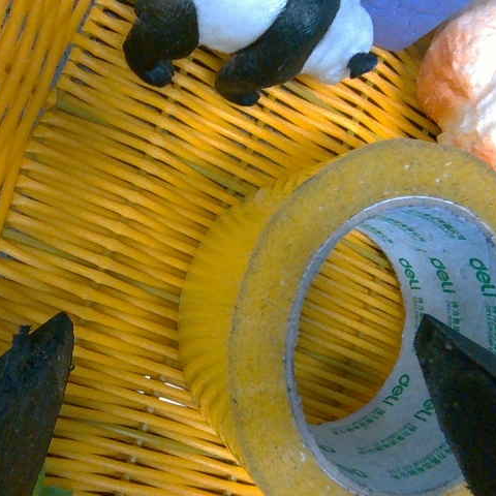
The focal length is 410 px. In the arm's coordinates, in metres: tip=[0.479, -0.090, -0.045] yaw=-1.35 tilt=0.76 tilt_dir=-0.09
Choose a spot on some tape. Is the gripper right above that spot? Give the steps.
Tape: pixel (453, 227)
Going straight down, the gripper lands at: (244, 329)
Gap right in the image ≈ 0.062 m
Gap up in the image ≈ 0.031 m
Image right, in the arm's axes = (cos(yaw), sin(yaw)) = (cos(-1.35), sin(-1.35)) = (0.219, -0.976)
Image up, in the arm's axes = (-sin(yaw), cos(yaw)) = (0.976, 0.219)
Move = gap right · image right + gap up · image up = 0.062 · (0.219, -0.976) + 0.031 · (0.976, 0.219) = (0.044, -0.054) m
Target = tip + move = (0.479, -0.090) + (0.044, -0.054) = (0.523, -0.144) m
Distance to move = √(0.044² + (-0.054)²) = 0.070 m
Lined up (within 0.02 m)? 0.070 ≥ 0.02, so no
